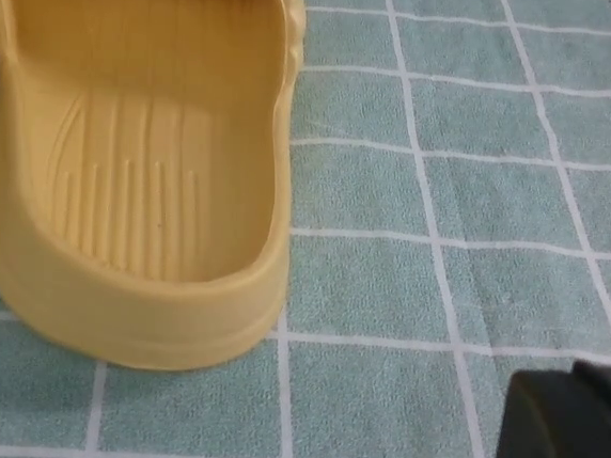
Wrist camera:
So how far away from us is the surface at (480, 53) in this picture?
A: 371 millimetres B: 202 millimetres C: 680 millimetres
A
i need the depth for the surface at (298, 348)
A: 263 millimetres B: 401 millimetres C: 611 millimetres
A
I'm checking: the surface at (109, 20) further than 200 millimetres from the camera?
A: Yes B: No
A
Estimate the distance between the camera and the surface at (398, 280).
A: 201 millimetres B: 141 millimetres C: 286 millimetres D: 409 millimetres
C
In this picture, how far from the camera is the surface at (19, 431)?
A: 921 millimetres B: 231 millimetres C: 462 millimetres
B
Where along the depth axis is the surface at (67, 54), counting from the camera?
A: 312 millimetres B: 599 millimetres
A
